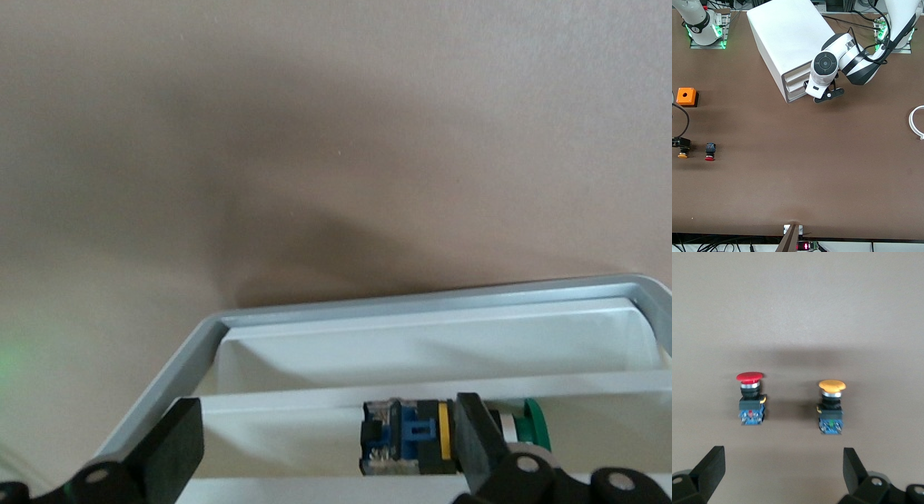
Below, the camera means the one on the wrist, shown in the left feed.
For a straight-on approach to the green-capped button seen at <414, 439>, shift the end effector 32 millimeters to the right and 17 millimeters down.
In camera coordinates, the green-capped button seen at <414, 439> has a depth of 172 millimeters.
